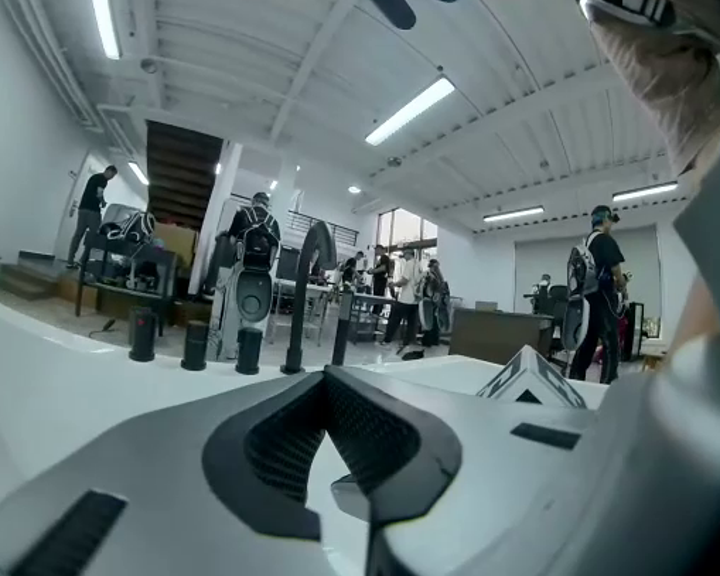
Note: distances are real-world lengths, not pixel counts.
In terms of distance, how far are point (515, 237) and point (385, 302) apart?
3937 mm

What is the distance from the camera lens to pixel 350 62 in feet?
4.514

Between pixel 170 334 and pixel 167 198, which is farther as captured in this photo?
pixel 167 198

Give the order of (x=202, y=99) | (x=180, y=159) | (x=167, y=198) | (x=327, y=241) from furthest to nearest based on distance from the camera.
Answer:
1. (x=167, y=198)
2. (x=180, y=159)
3. (x=202, y=99)
4. (x=327, y=241)

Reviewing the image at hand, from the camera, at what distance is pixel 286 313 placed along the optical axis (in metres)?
3.075

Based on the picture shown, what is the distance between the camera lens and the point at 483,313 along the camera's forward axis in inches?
42.17

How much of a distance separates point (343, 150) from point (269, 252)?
2194 millimetres

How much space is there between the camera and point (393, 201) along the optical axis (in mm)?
3921

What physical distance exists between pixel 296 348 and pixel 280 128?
2.873 m

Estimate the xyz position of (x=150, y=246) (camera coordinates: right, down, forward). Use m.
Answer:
(-1.958, -0.330, 1.420)

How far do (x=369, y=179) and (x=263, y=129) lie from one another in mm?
1959

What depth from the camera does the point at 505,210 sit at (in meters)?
4.012

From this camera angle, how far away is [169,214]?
3013 mm

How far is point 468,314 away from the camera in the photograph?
3.714 feet

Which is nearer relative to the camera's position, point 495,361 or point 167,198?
point 495,361

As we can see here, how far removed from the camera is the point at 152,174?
2.288 metres

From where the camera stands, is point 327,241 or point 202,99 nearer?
point 327,241

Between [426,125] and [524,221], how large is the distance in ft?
12.314

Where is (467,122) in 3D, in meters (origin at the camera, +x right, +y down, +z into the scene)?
(1.363, -1.915, 2.009)

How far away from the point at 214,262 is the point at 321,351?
6.182 feet

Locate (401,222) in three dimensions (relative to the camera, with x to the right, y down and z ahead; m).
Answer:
(1.095, -1.674, 5.387)

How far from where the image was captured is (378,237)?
5.275m

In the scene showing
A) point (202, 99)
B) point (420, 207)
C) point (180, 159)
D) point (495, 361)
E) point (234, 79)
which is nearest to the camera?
point (495, 361)
